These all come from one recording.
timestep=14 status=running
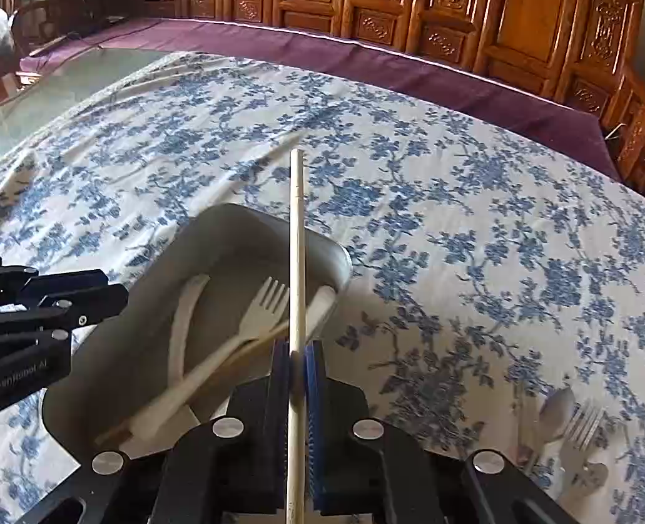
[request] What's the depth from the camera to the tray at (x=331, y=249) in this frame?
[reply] Approximately 267 mm.
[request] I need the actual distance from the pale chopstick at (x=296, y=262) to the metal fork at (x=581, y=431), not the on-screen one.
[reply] Approximately 264 mm.
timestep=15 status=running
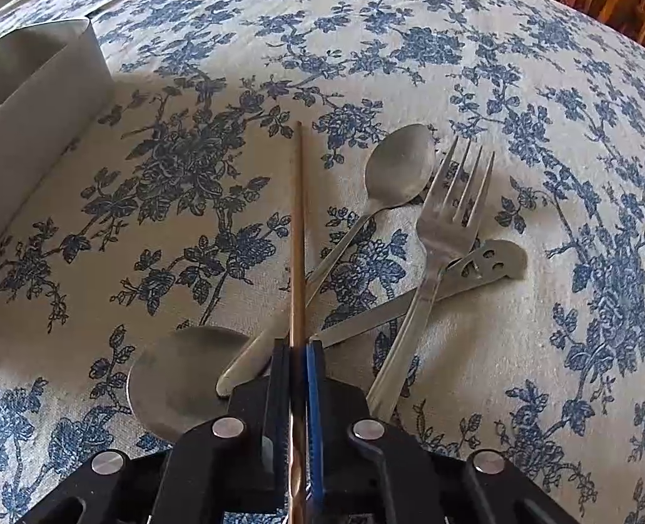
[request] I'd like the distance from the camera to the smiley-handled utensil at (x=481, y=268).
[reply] Approximately 151 mm.
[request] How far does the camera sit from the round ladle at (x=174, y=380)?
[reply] Approximately 120 mm.
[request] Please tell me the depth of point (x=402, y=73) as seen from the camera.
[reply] Approximately 222 mm.
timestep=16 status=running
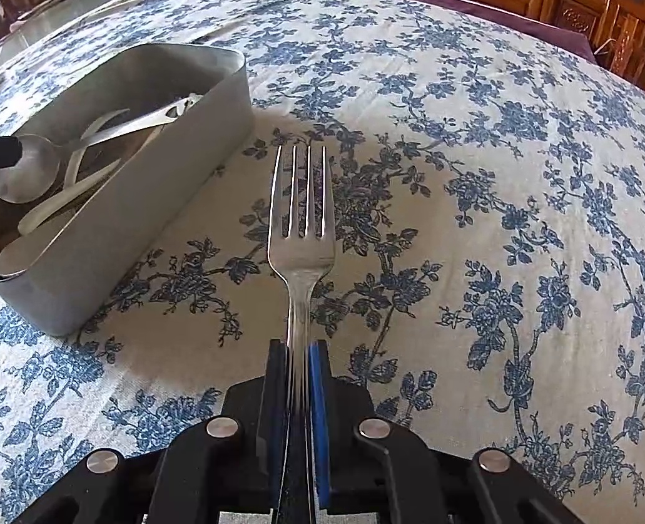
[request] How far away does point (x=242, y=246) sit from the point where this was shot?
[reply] Approximately 200 mm.
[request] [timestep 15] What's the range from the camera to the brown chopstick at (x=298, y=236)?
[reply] Approximately 153 mm.
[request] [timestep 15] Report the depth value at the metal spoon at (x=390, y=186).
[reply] Approximately 168 mm.
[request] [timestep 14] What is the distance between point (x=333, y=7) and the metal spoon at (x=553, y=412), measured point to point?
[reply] Approximately 1259 mm.
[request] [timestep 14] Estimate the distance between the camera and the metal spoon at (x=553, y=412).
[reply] Approximately 240 mm.
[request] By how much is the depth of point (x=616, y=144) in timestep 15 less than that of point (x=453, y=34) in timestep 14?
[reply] 761 mm.
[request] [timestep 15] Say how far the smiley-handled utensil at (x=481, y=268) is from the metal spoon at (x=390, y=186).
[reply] Approximately 53 mm.
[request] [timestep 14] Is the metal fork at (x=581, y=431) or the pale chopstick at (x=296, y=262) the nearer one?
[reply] The pale chopstick.
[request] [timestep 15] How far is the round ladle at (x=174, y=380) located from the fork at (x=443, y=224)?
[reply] Approximately 124 mm.
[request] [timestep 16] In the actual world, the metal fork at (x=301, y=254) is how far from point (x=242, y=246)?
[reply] Approximately 59 mm.
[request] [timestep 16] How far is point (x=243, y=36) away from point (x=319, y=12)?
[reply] Approximately 119 mm.
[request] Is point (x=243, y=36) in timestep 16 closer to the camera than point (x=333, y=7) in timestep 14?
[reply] Yes.
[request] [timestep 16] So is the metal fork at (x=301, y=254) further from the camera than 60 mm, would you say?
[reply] Yes.
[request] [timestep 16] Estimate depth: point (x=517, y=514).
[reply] Approximately 53 mm.
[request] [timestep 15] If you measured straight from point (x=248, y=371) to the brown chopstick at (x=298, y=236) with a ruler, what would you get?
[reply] Approximately 56 mm.
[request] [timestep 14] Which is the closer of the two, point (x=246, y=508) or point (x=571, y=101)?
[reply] Point (x=246, y=508).
